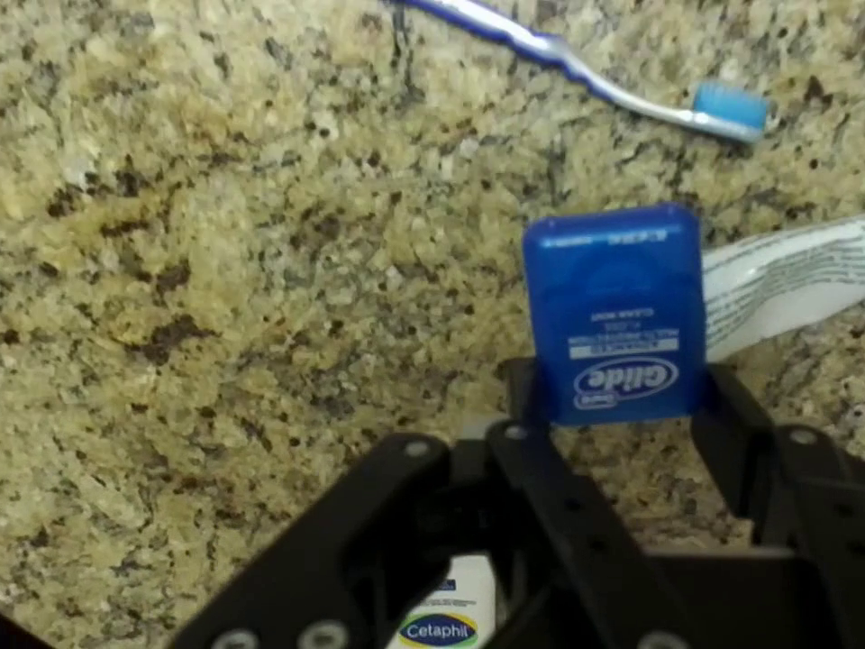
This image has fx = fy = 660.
### Would you mind estimating how wide the small blue container is?
About 4.0 cm

